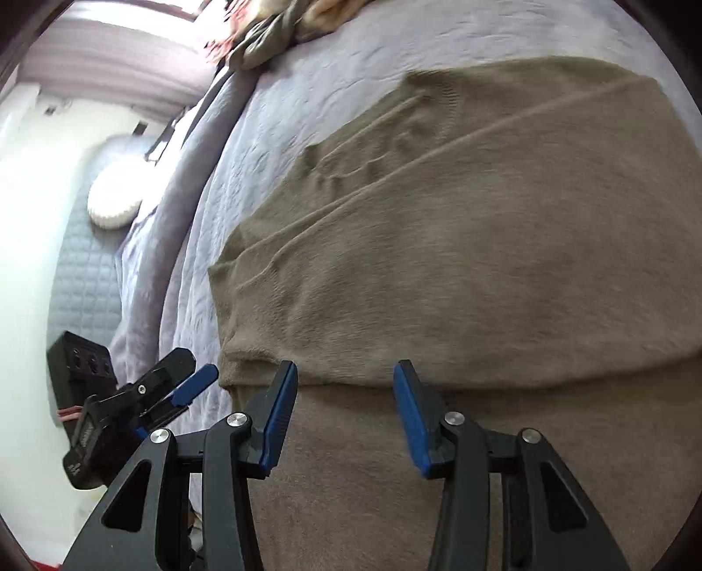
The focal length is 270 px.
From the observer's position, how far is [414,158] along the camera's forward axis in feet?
0.49

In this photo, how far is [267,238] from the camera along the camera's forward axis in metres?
0.23

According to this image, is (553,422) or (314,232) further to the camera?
(314,232)

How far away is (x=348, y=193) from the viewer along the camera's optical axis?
18.1 cm

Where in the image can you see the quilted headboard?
[84, 281]

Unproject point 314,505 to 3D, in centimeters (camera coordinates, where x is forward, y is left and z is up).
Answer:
(16.2, 2.3, -15.6)

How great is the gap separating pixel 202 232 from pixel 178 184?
5.46 inches

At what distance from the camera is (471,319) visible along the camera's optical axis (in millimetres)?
115

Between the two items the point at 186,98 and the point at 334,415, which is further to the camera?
the point at 186,98

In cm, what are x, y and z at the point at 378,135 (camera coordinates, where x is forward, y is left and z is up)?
(16.8, -2.5, 11.7)

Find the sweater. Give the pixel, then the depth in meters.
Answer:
(483,264), 0.115 meters

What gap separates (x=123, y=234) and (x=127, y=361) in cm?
82.8

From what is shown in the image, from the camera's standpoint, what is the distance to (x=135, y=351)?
0.45m

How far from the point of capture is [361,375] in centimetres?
14.8

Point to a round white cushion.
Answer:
(114,202)

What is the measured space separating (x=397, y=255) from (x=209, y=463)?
13.1 centimetres

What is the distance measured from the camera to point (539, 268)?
0.315 ft

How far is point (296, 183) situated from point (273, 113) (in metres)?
0.17

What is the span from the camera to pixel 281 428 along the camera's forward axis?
0.09 m

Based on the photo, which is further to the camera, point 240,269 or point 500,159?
point 240,269
